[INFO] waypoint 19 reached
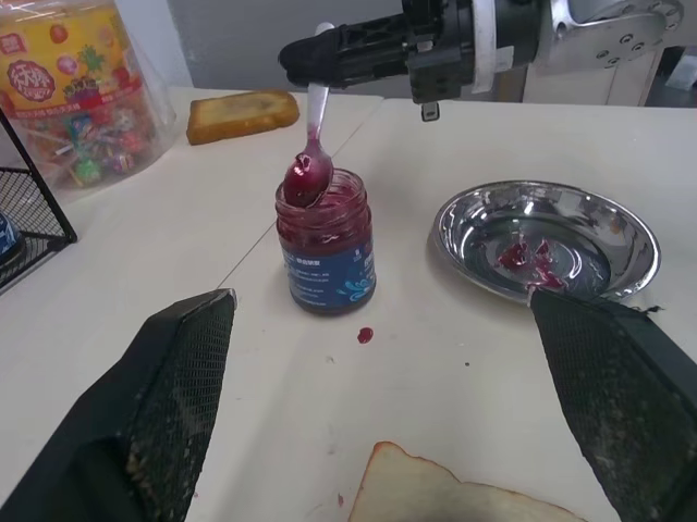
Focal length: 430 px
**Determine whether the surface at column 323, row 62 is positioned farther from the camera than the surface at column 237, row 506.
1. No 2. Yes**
2

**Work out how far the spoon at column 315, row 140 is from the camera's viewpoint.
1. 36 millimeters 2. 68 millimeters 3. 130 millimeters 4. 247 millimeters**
4

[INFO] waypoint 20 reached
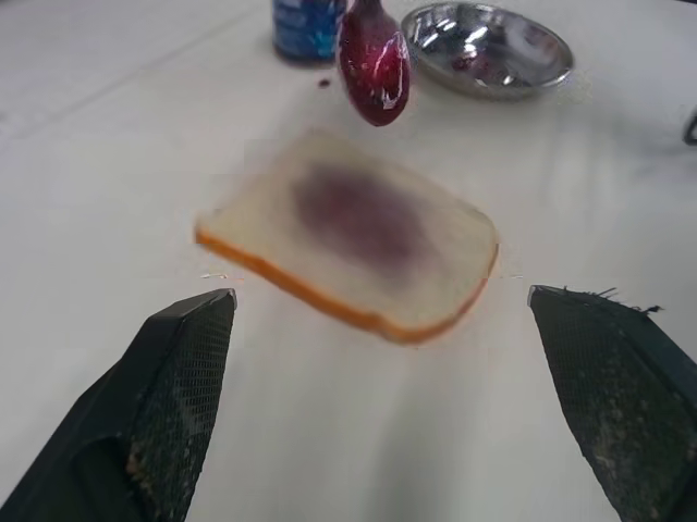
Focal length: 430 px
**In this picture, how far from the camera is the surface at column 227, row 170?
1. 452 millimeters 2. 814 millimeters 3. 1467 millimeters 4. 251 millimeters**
4

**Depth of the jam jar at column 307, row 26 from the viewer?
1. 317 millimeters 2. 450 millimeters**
1

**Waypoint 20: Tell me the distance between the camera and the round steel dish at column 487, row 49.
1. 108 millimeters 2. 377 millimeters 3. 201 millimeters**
2

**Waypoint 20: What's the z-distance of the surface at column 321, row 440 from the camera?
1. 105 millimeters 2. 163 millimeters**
2

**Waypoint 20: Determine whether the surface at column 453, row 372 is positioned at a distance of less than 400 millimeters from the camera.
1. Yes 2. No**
1

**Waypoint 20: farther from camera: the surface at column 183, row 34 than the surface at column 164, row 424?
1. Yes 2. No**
1

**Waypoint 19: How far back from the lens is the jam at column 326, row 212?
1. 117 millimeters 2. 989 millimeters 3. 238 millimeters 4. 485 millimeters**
3

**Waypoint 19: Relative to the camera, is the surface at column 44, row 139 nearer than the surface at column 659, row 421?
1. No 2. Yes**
1

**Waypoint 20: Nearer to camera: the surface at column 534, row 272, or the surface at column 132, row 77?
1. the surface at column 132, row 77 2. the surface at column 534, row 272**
2

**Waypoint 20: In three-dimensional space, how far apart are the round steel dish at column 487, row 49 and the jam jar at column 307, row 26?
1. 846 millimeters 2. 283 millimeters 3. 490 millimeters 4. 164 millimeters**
4

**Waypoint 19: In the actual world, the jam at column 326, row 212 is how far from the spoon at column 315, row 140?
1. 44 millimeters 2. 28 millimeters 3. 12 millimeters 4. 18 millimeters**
1

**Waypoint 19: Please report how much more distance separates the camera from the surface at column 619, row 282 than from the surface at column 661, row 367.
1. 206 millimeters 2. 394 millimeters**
1

